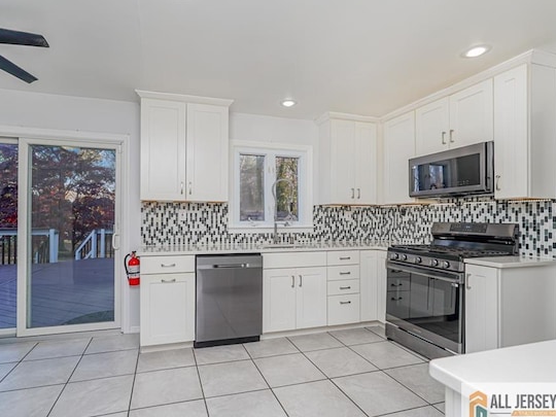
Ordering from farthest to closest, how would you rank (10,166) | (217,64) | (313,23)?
(10,166) → (217,64) → (313,23)

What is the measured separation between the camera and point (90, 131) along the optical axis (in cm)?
335

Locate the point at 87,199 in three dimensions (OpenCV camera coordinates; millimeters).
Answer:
(-1986, -96, 3406)

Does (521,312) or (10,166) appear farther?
(10,166)

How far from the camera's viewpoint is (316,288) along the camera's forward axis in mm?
3481

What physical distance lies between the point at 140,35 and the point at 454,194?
277 centimetres

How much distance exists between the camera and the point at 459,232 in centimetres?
329

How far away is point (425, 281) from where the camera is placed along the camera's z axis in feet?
9.62

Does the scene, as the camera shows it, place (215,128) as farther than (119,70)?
Yes

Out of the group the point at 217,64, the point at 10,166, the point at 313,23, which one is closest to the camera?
the point at 313,23

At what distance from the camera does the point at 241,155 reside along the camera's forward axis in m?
3.96

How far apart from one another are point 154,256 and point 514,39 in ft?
10.4

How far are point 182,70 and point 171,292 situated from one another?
1.92m

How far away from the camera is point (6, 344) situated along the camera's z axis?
3.07m

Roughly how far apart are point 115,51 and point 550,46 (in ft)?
10.2

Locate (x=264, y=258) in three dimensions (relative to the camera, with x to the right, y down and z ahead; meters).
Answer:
(-0.14, 0.49, 3.28)

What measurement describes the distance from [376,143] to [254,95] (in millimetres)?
1665

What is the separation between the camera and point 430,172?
322 cm

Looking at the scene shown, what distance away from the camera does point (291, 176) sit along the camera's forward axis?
419cm

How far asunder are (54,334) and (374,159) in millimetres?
3943

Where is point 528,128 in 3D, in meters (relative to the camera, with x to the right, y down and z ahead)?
(1.82, -0.59, 2.53)

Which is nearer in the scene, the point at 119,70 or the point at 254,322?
the point at 119,70

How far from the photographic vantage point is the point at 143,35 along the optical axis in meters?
2.19
